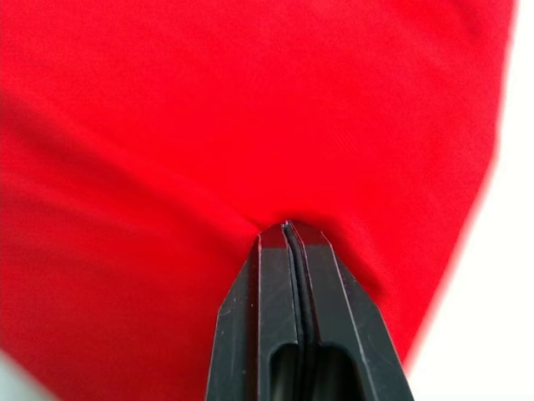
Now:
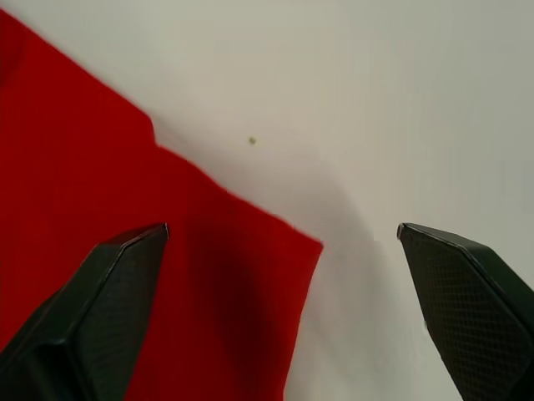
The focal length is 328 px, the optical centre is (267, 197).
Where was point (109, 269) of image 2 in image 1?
on the gripper
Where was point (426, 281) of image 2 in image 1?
on the gripper
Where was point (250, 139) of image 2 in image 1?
out of view
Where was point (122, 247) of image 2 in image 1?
on the gripper
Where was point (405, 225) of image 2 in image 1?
on the gripper
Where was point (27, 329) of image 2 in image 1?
on the gripper
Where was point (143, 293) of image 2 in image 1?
on the gripper
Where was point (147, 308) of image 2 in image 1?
on the gripper
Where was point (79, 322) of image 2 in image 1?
on the gripper
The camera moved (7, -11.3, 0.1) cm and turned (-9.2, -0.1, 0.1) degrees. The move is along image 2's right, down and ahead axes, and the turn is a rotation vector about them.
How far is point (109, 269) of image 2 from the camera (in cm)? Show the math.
Match in image 1: it moves with the camera, so can't triangulate
Depth by eye ~ 6.4 cm
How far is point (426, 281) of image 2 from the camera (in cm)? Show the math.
Match in image 1: it moves with the camera, so can't triangulate
Depth by eye ~ 8.5 cm
